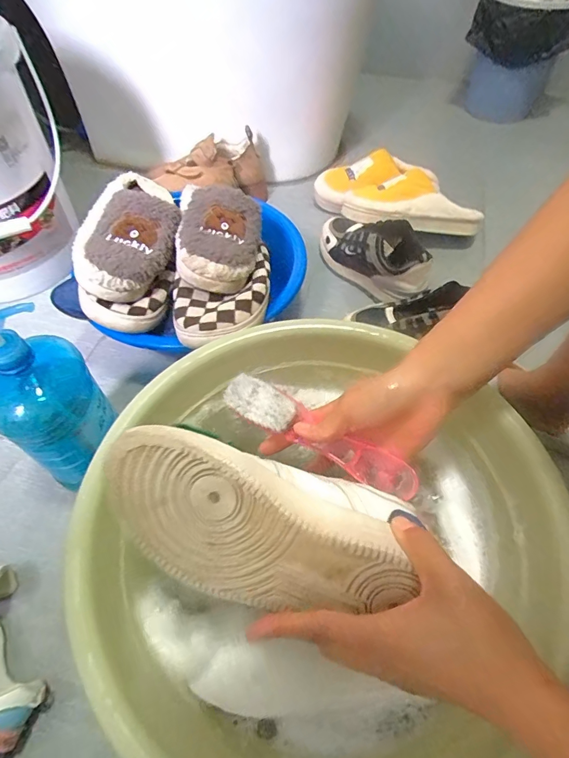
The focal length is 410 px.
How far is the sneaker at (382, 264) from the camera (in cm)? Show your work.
Opposite edges: (321, 257), (432, 257)
Physical size across the view ≈ 19.1 cm
Size in the image = 432 - 321 = 111 px
Depth = focal length · physical size / size in the image = 410 · 19.1 / 111 = 70.5 cm
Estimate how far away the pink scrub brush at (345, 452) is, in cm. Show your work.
Opposite edges: (229, 383), (418, 489)
Physical size across the view ≈ 19.1 cm
Size in the image = √((418 - 229)² + (489 - 383)²) = 217 px
Depth = focal length · physical size / size in the image = 410 · 19.1 / 217 = 36.1 cm
